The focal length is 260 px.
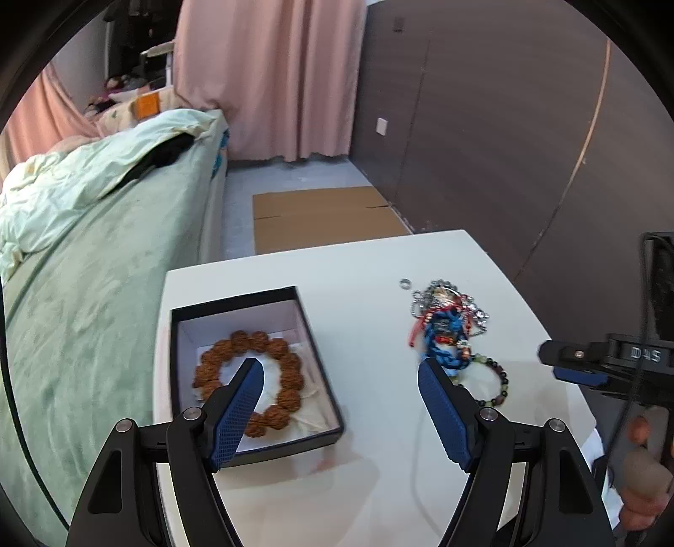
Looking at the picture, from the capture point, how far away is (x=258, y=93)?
1088mm

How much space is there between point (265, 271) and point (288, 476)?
21.5 centimetres

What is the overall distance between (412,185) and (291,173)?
0.791 metres

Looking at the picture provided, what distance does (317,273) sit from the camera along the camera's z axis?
0.973 feet

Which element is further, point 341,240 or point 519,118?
point 341,240

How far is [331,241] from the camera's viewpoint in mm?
1045

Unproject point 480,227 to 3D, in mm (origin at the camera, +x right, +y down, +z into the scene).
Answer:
(464, -216, 749)

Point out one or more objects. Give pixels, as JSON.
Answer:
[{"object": "brown bead bracelet", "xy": [288, 399]}, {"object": "small silver ring", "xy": [405, 284]}]

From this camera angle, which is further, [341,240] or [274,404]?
[341,240]

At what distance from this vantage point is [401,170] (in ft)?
3.645

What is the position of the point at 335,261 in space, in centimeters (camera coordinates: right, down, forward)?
(-0.5, -3.8, 31.2)

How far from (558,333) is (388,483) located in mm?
654

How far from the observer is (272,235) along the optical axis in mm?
1045

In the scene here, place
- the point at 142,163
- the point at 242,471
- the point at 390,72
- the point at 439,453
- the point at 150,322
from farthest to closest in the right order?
the point at 390,72 → the point at 142,163 → the point at 150,322 → the point at 439,453 → the point at 242,471

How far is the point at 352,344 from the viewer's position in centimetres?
24.1

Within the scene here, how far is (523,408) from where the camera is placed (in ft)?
0.649

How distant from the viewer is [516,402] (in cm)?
20.3

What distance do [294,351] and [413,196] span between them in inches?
41.43
